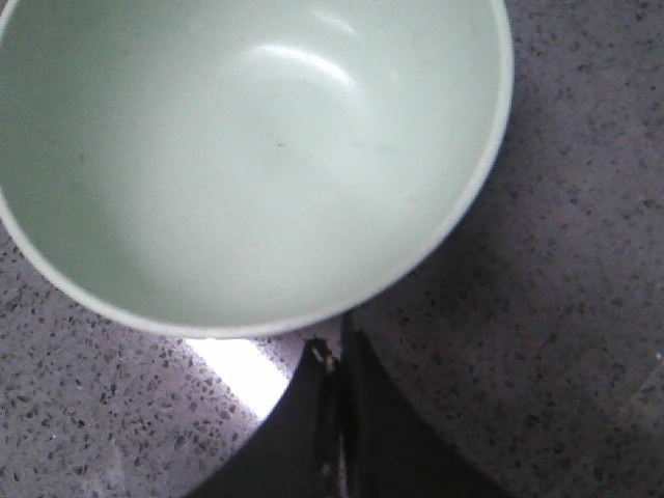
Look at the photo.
Question: Which is nearer in depth, the surface at (633, 384) or the surface at (169, 137)?
Answer: The surface at (633, 384)

Question: Please give distance of the surface at (568, 321) from the surface at (633, 384). Give it in millimeters.
Answer: 24 millimeters

Question: Give me the depth of the surface at (602, 136). Give it in millimeters.
Answer: 166 millimeters

Question: Tell me the distance from the viewpoint to the surface at (323, 215). Give it in millimeters.
Answer: 165 millimeters

Question: Under 190 millimeters from the camera, the surface at (588, 366)? True or false?
Answer: True

